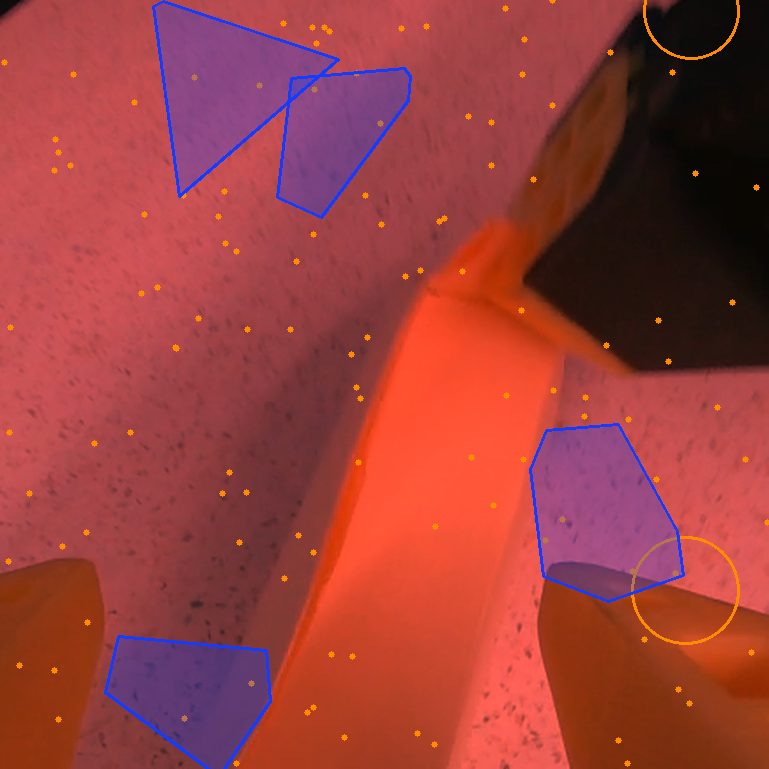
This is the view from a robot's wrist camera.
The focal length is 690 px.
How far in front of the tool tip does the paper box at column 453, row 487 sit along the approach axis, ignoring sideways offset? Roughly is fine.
6 cm
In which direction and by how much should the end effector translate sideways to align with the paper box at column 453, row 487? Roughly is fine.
Right by 3 cm
